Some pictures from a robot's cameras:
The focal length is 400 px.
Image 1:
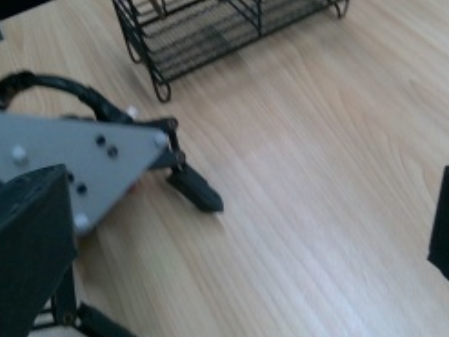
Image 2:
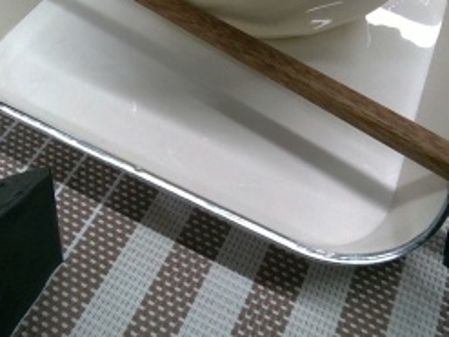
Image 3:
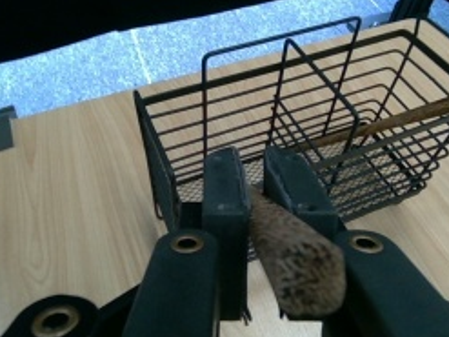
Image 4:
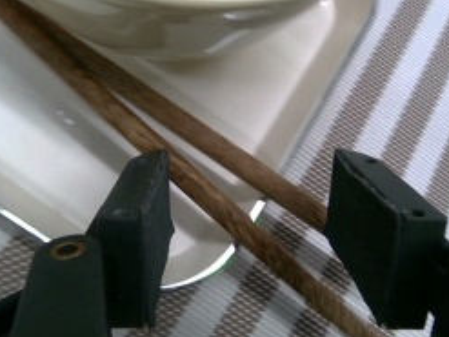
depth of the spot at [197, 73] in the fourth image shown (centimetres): 14.1
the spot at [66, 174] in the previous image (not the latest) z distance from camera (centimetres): 35.9
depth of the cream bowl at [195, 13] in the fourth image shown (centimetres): 7.6
